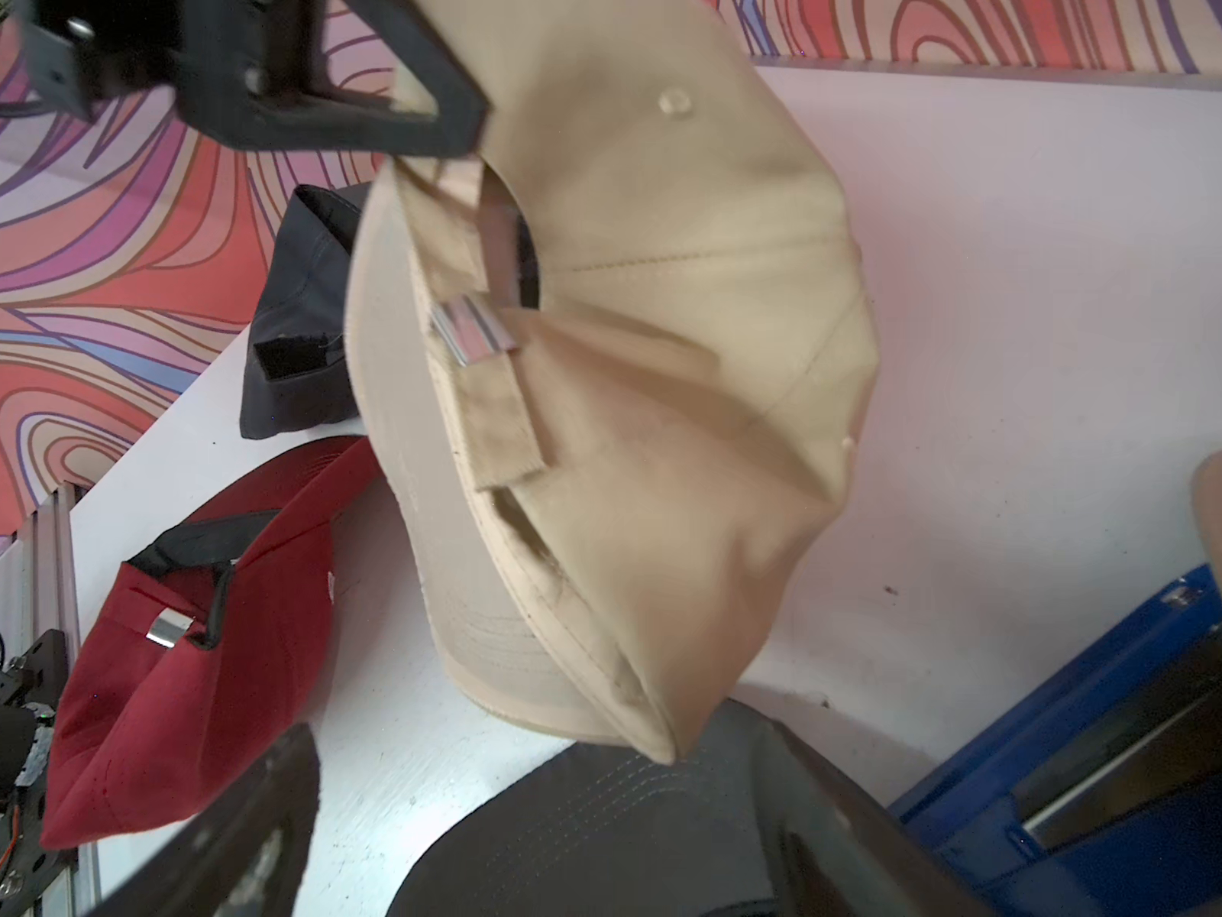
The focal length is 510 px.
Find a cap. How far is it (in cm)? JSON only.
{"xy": [200, 657], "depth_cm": 19.6}
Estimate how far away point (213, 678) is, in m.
0.194
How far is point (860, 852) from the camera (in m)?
0.068
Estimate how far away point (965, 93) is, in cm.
32.5
